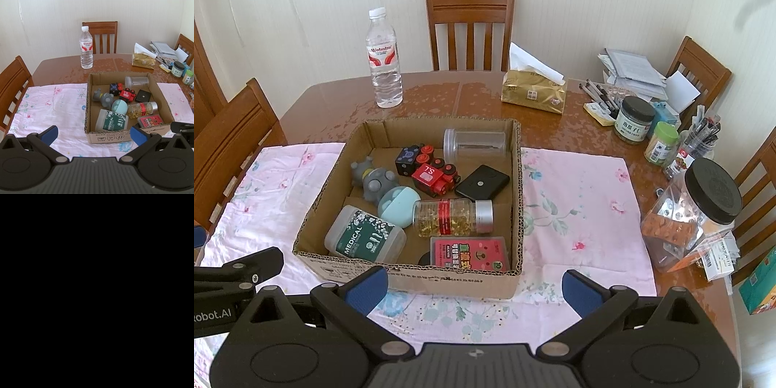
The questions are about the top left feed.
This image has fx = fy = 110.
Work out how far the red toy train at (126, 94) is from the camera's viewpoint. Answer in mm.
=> 372 mm
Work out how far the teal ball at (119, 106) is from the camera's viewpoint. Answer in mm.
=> 334 mm
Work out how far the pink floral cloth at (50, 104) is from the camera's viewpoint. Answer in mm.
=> 399 mm
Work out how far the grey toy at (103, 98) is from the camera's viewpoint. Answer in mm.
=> 348 mm
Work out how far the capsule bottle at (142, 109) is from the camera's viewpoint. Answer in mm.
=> 303 mm
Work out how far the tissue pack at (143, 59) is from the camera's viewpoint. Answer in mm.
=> 534 mm
